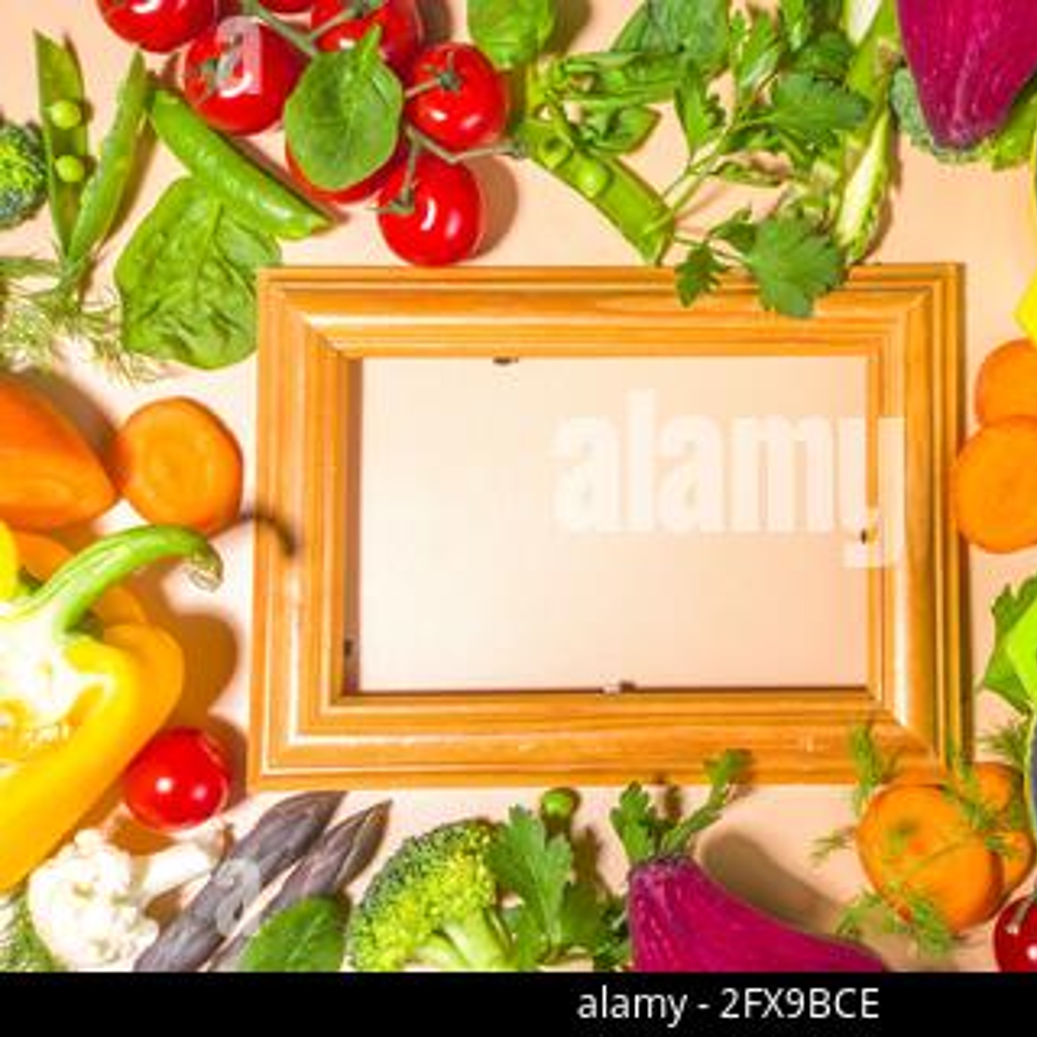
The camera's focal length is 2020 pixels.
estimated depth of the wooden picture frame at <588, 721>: 574 millimeters
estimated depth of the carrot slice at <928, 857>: 563 millimeters
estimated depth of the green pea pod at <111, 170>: 571 millimeters
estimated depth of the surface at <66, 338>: 575 millimeters
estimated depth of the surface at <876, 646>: 582 millimeters
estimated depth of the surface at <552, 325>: 575 millimeters
